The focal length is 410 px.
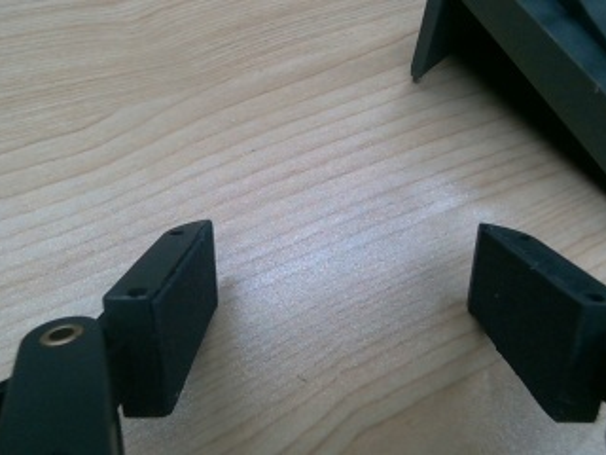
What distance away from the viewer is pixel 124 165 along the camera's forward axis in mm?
130

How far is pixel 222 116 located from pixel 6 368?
0.094 m

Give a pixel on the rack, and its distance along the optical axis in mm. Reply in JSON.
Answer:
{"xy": [586, 86], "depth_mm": 108}

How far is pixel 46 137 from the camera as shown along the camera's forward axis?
0.135 meters

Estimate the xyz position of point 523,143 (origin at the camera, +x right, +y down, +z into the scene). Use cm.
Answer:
(7.3, -2.8, 13.5)

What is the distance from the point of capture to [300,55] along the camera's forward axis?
0.508 ft

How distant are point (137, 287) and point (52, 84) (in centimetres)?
12.0

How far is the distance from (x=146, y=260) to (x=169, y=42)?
11.6cm

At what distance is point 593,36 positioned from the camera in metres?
0.112

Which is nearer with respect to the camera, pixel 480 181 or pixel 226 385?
pixel 226 385

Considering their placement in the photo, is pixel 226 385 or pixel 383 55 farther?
pixel 383 55

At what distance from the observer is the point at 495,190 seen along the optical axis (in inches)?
4.96

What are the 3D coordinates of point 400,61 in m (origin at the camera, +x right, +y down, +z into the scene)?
(0.037, -0.062, 0.153)

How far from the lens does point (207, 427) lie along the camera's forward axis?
94 mm

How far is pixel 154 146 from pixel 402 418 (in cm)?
10.8

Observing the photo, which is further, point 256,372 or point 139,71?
point 139,71

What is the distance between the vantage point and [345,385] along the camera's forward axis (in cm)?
9.9

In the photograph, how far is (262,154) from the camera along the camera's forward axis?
5.21 inches
